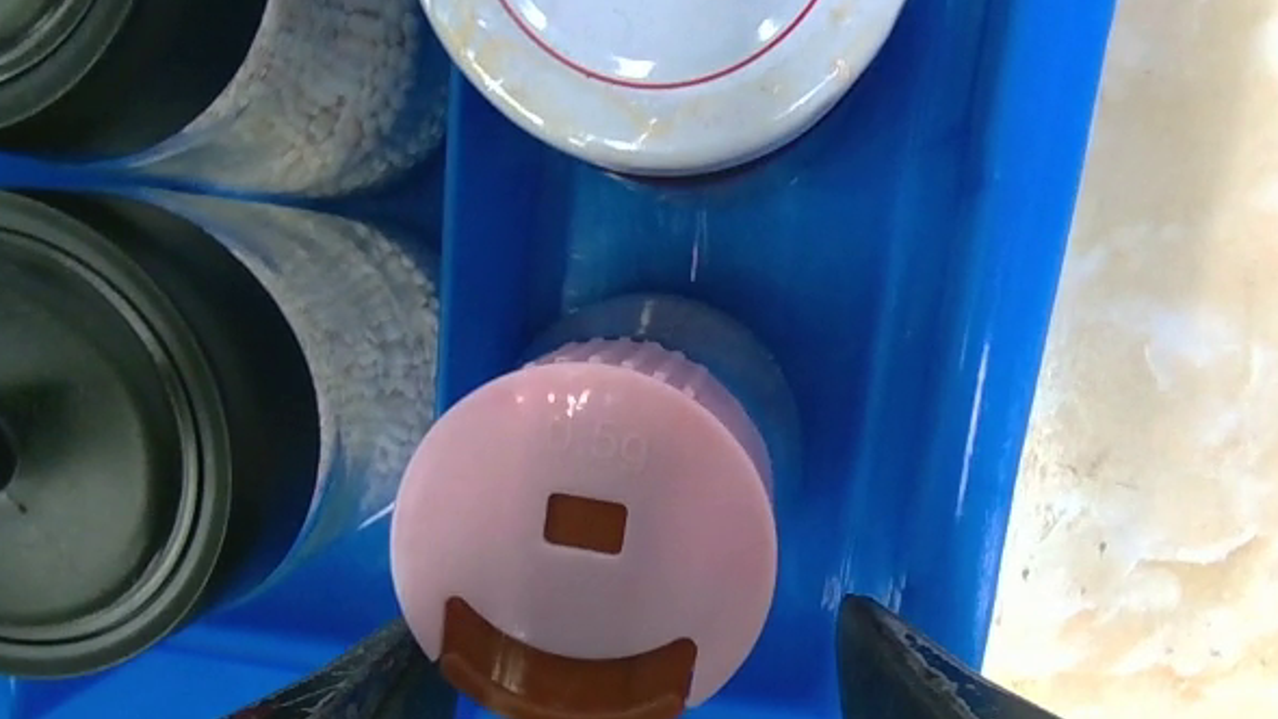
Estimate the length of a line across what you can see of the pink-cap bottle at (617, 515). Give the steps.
Physical size ≈ 4.4 cm
Endpoints: (401, 487), (777, 537)
Size in pixels = √((777 − 401)² + (537 − 487)²) = 379 px
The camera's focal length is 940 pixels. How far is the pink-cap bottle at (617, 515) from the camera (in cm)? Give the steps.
Distance = focal length × physical size ÷ size in pixels = 940 × 4.4 ÷ 379 = 10.9 cm
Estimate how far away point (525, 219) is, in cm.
19.5
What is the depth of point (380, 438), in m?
0.15
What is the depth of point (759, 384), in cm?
17.8
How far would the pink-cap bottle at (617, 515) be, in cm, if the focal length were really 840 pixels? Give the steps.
Distance = focal length × physical size ÷ size in pixels = 840 × 4.4 ÷ 379 = 9.8 cm
